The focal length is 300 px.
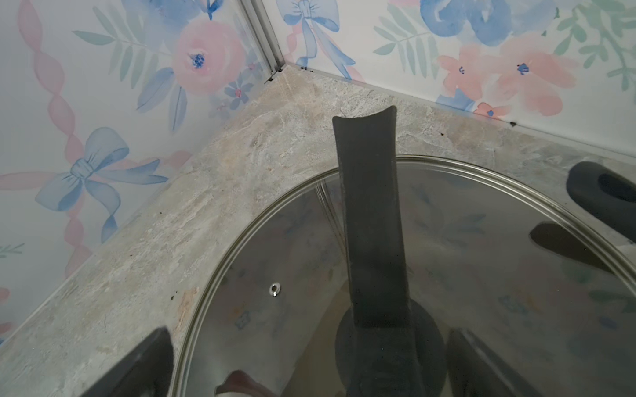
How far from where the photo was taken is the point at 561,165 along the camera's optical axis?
330 millimetres

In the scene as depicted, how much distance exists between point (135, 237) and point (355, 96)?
414 millimetres

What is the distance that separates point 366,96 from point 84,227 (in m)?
0.518

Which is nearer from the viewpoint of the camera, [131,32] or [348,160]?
[348,160]

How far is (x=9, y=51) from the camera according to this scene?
0.351 metres

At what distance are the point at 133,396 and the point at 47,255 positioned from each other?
21.88 inches

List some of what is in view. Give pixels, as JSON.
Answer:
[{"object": "black strap handle", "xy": [371, 231]}]

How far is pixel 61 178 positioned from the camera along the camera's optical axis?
44.6 cm

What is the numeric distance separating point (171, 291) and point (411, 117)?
40.4 centimetres

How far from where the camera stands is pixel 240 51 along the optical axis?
57.9 cm

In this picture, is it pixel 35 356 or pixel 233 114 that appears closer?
pixel 35 356

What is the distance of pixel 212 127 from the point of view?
0.603 meters

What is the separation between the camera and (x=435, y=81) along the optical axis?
1.389 ft

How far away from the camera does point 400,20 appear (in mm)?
389

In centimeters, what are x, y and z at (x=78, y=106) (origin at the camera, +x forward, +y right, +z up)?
(42.4, -35.3, 12.8)

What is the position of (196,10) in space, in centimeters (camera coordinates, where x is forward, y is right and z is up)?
(48.8, -21.0, 30.4)

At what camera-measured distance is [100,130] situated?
18.05 inches

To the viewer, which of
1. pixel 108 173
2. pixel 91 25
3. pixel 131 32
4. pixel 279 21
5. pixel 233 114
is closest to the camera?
pixel 91 25
